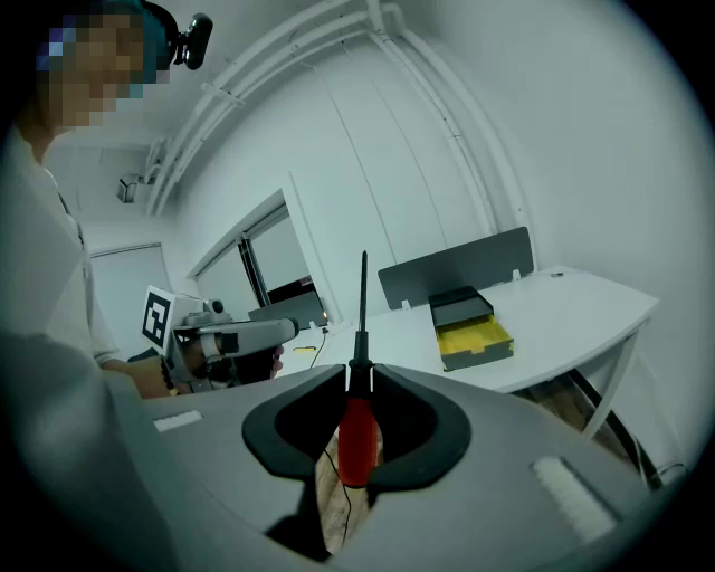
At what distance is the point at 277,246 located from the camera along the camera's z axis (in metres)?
1.45

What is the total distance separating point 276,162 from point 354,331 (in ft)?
4.44

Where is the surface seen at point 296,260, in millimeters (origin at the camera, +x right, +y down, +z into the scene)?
(-537, -184, 1411)

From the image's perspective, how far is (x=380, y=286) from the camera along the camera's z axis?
1.04 metres

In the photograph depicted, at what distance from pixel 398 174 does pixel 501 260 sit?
723 mm

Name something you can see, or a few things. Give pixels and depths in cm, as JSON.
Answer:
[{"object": "screwdriver", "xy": [355, 430], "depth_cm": 9.7}, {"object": "drawer", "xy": [475, 334], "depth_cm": 47.1}]

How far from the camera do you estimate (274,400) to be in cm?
5.6

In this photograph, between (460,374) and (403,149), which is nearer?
(460,374)

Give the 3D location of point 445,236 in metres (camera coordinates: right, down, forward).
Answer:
(0.484, -0.256, 0.866)

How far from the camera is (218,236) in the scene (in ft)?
4.68

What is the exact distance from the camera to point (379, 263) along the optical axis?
1.01 m

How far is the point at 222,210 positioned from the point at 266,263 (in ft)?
2.39

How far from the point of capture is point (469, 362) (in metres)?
0.37

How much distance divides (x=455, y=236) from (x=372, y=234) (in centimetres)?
47.5

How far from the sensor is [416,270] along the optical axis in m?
0.84

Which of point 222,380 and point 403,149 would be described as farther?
point 403,149

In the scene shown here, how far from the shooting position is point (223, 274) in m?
1.74

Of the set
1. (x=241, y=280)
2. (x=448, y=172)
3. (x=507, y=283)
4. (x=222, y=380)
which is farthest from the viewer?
(x=241, y=280)
